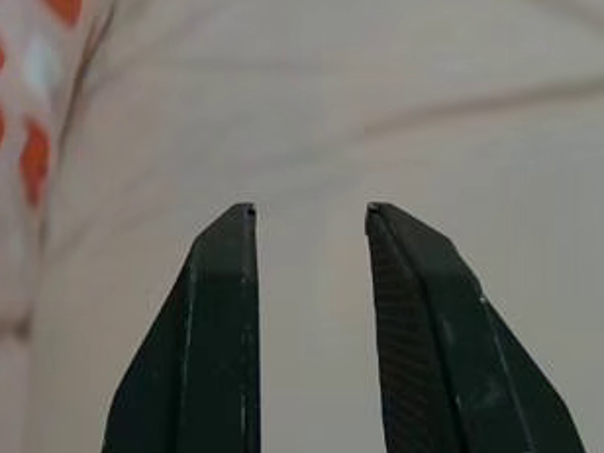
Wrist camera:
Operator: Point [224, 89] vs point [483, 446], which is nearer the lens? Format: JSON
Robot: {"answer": "point [483, 446]"}
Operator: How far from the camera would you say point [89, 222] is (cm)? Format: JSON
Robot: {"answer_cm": 34}
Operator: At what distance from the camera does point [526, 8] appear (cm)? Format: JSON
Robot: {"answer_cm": 41}
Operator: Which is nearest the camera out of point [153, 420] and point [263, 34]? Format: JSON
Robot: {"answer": "point [153, 420]"}
